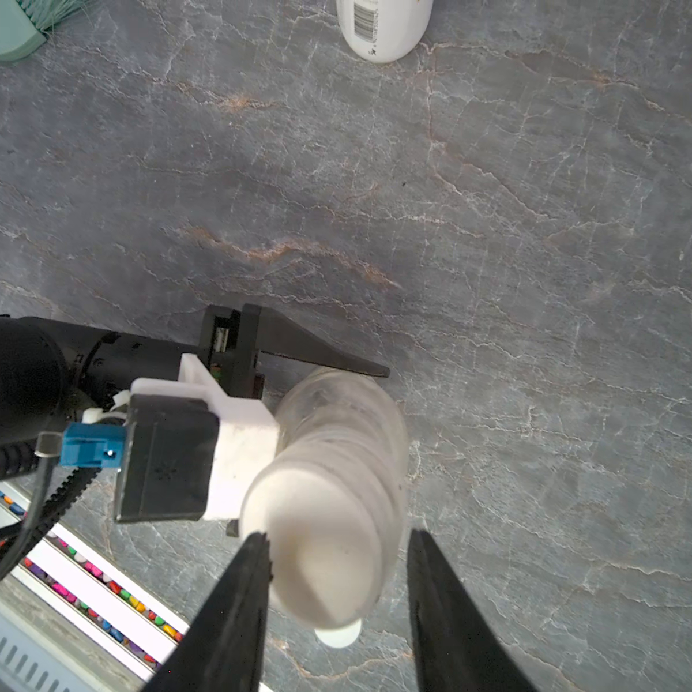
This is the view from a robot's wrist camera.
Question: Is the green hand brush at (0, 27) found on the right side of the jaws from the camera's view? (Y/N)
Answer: N.

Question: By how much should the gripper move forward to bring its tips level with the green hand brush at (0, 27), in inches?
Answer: Roughly 12.3 inches.

